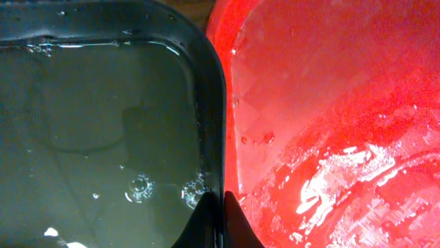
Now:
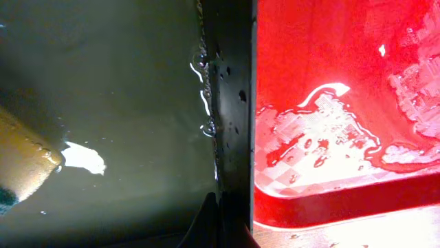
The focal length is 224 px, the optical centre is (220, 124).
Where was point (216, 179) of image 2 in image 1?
out of view
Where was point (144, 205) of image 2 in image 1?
out of view
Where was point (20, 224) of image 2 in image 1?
out of view
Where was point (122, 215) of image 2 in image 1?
out of view
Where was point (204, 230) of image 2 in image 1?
on the gripper
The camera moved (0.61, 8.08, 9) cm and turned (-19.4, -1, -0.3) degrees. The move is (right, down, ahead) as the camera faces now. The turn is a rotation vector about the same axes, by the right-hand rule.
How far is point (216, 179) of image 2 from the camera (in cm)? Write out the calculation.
In image 1: out of view, so can't triangulate
Depth ≈ 11.4 cm
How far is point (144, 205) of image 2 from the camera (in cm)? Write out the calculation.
In image 1: out of view, so can't triangulate
Depth ≈ 11.7 cm
